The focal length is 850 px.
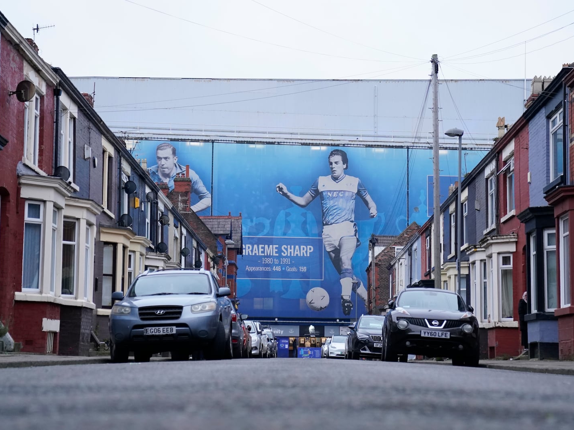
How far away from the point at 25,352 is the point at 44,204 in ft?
13.0

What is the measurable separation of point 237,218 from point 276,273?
4.94 meters

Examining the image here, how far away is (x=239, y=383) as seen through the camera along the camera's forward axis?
642 centimetres

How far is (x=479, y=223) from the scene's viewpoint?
3318 centimetres

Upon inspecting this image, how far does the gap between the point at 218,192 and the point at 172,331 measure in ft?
154

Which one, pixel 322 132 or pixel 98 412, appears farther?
pixel 322 132

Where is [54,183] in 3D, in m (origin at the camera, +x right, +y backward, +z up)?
(-5.56, -20.31, 0.75)

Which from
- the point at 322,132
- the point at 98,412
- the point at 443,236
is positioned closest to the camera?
the point at 98,412

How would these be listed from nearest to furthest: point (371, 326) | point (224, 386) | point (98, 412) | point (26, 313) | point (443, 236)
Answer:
point (98, 412)
point (224, 386)
point (26, 313)
point (371, 326)
point (443, 236)

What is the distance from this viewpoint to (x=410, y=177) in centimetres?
6245

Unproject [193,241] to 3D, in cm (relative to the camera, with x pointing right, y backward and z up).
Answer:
(-555, -5006, -155)

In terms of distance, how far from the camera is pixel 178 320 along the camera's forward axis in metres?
14.4

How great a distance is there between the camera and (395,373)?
8.49 metres

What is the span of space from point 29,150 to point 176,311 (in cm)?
859

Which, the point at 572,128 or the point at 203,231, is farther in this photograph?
the point at 203,231

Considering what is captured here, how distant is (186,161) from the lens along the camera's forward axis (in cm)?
6157

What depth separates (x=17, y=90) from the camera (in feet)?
64.7

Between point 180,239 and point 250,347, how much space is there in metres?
15.0

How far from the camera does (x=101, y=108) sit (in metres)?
68.1

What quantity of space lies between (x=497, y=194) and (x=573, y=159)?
887cm

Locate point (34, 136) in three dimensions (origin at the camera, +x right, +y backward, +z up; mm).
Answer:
(-6441, -21658, 2017)

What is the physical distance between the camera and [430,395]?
17.9 feet

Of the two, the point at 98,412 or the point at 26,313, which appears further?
the point at 26,313
